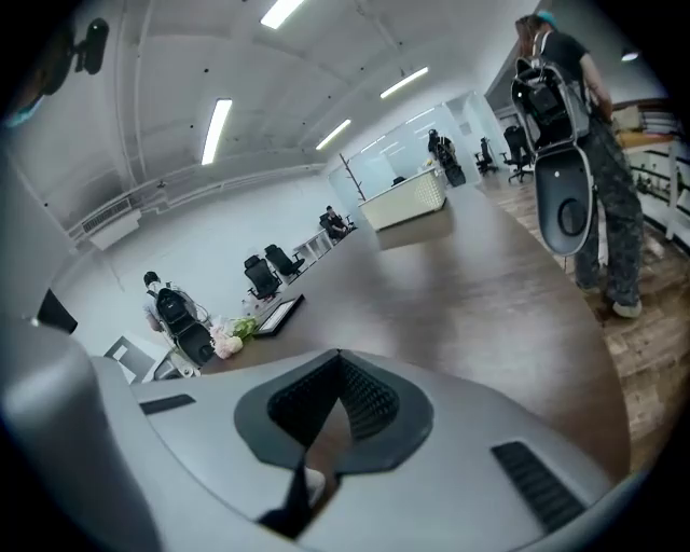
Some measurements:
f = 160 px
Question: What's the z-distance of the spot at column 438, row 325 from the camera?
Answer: Approximately 16 cm

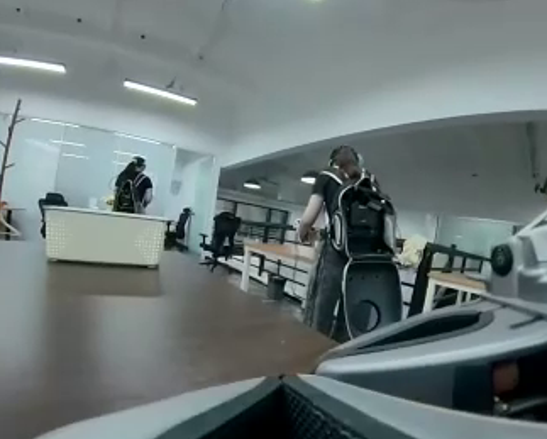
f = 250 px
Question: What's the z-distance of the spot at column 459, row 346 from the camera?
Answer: Approximately 7 cm

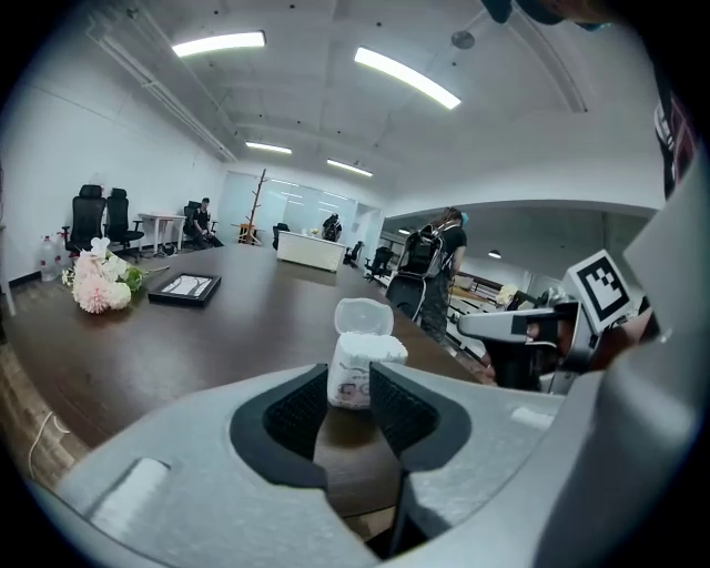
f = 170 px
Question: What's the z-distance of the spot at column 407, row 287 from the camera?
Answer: Approximately 127 cm

